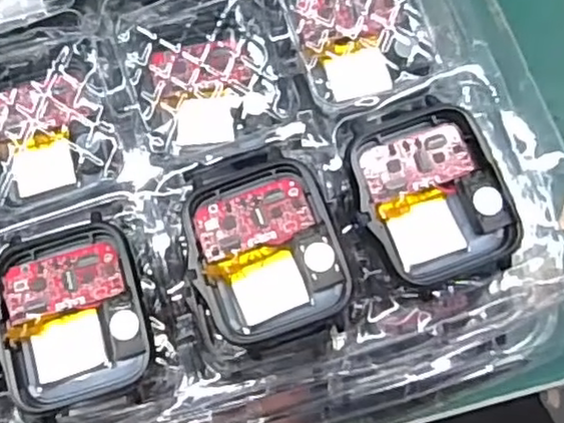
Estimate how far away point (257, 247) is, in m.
0.17
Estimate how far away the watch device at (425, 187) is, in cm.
17.4
